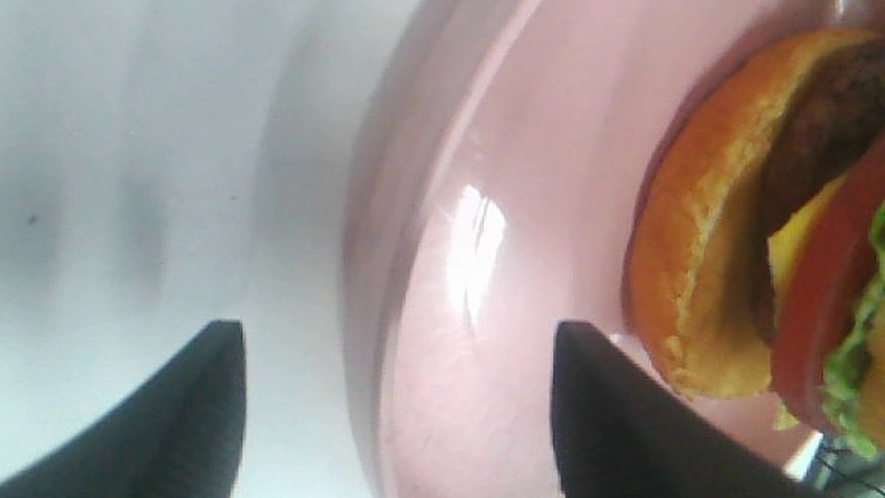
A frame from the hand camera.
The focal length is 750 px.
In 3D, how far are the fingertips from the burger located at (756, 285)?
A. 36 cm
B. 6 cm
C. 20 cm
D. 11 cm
D. 11 cm
